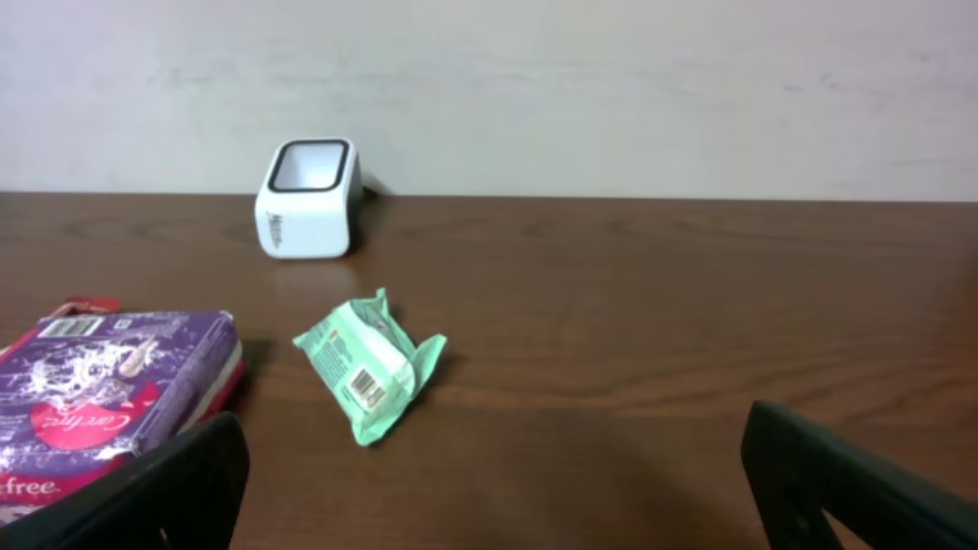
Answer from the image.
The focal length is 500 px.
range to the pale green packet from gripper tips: 0.222 meters
